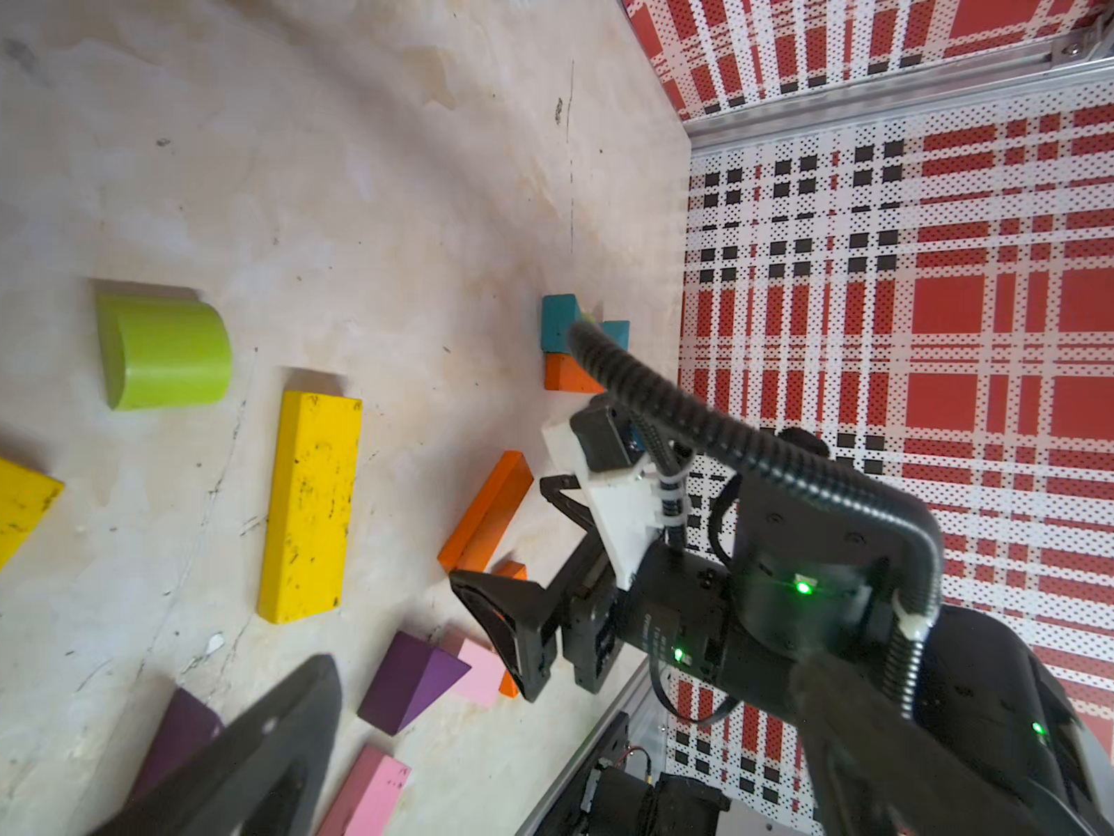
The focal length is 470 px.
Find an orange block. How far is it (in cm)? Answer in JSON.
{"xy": [468, 550], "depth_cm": 29.1}
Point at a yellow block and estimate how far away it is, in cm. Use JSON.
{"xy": [319, 419], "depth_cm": 19.8}
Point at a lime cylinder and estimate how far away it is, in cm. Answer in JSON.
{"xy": [162, 338], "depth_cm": 14.8}
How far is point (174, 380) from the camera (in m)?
0.152
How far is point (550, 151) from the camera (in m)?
0.364
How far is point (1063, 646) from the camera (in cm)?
53.4
